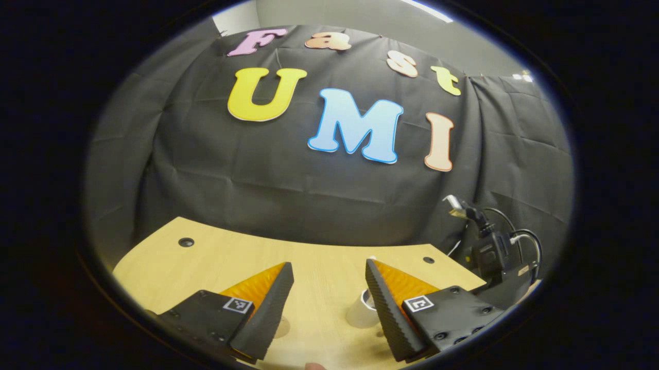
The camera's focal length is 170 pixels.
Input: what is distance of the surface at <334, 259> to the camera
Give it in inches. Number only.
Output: 21.2
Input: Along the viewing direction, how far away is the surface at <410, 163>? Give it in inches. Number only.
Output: 29.8
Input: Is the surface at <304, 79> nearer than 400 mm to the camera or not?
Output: Nope.
